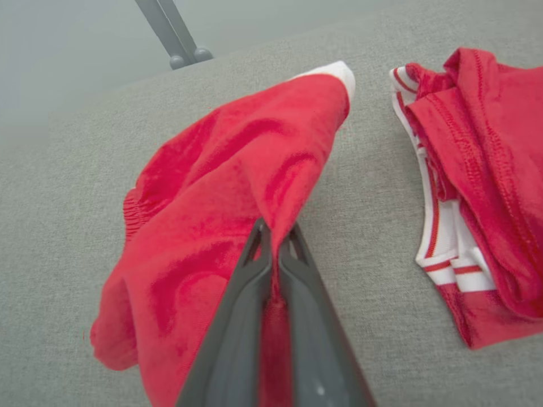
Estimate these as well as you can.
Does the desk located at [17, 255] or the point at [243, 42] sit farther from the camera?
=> the point at [243, 42]
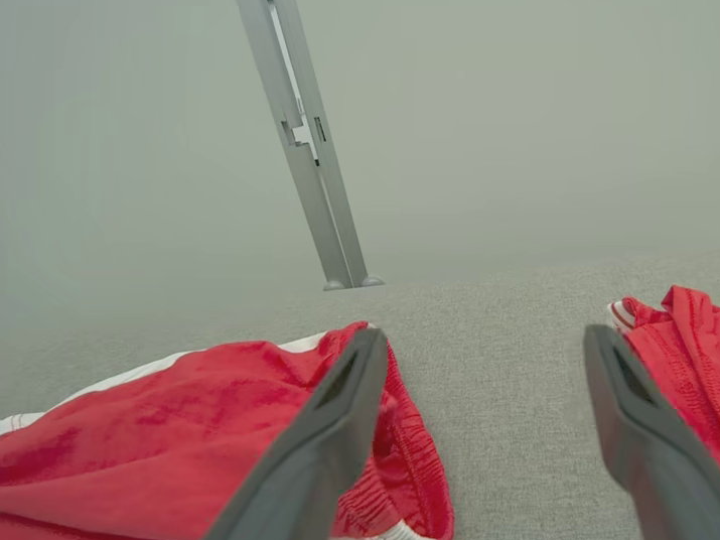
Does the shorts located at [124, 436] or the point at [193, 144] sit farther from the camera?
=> the point at [193, 144]
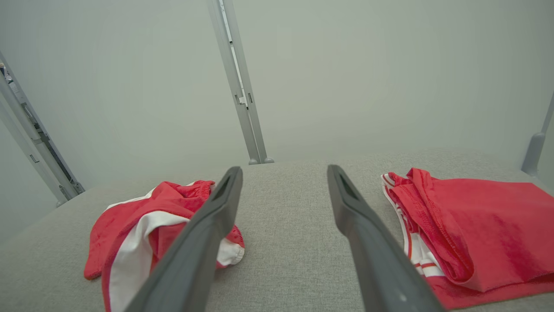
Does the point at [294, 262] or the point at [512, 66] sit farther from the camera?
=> the point at [512, 66]
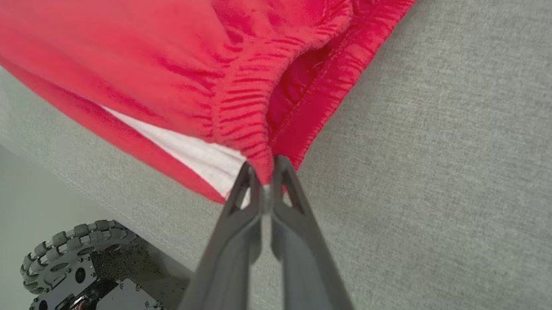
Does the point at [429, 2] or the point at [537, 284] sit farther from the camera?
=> the point at [429, 2]
